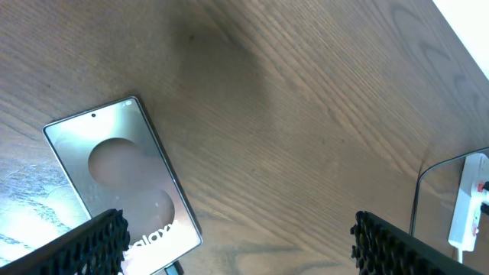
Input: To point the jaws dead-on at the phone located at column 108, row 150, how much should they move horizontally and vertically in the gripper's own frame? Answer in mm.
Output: 124 mm to the left, then 36 mm down.
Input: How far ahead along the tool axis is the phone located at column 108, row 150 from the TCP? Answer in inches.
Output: 4.9 in.
